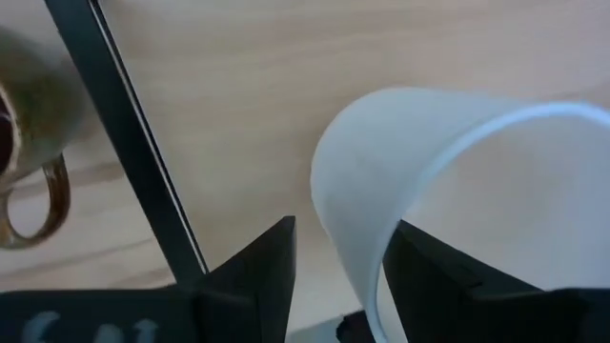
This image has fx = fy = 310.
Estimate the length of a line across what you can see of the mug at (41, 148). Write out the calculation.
Real span ≈ 14.9 cm
Endpoints: (41, 50), (41, 241)
Span in pixels = 241 − 50 = 191 px
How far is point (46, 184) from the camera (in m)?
0.277
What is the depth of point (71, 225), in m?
0.295
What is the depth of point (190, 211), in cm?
15.9
